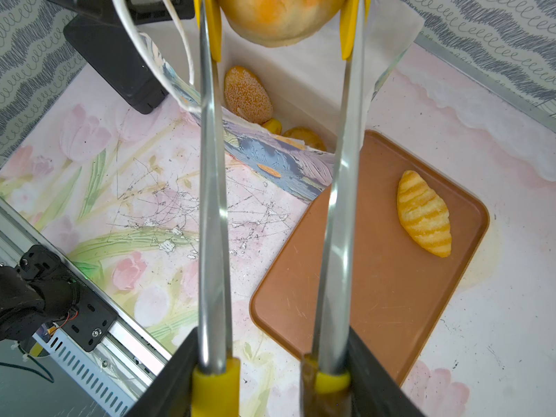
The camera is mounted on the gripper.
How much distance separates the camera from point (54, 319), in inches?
Roughly 14.3 in
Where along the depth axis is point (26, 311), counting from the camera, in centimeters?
Roughly 29.0 cm
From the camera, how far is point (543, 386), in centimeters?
Roughly 40.0 cm
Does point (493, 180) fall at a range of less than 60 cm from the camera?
Yes
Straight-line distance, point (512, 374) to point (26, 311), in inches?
Roughly 28.6 in
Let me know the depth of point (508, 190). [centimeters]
Roughly 43.2 cm
